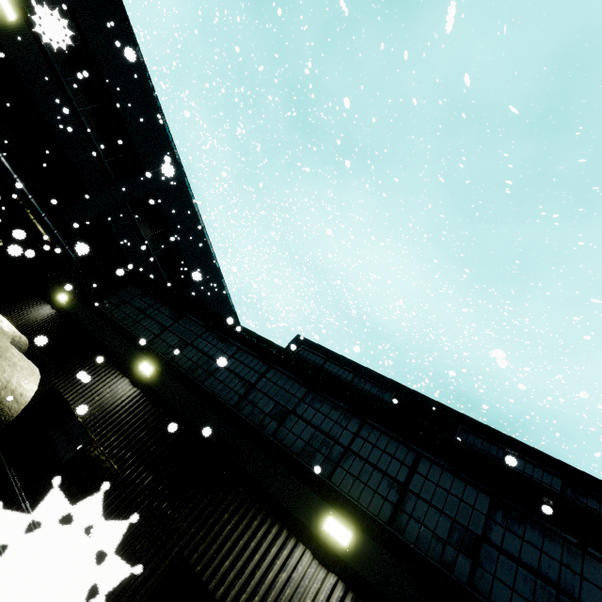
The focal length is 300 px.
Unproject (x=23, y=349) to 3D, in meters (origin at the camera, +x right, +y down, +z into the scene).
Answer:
(-8.40, 1.46, 9.10)

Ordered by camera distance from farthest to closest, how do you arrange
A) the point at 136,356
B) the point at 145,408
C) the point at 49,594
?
the point at 136,356 > the point at 145,408 > the point at 49,594

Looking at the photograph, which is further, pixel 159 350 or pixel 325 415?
pixel 159 350

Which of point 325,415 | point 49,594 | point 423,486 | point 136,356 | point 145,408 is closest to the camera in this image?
point 49,594

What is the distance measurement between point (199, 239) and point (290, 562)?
20285 millimetres

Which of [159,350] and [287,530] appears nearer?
[287,530]

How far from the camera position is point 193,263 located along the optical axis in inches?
862

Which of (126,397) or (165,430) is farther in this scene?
(126,397)

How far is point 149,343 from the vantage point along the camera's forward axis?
9102 millimetres

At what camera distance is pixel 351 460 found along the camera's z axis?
19.2 feet

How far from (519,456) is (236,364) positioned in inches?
317

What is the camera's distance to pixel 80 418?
7.23 metres

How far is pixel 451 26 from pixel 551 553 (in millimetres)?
6657

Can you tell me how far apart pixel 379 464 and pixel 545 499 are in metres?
2.58

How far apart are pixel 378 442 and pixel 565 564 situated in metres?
3.00

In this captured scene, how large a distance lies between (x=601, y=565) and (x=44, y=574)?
702 centimetres

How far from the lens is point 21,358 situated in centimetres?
584

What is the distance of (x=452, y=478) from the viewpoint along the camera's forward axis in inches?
213

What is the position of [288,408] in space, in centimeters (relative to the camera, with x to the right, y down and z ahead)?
(-29, 245, 686)

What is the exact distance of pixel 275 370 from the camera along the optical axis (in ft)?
25.4

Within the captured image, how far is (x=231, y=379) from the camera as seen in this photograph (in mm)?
7688

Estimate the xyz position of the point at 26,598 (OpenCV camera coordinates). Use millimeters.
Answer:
(-320, 348, 352)

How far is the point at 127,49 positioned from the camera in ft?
12.7
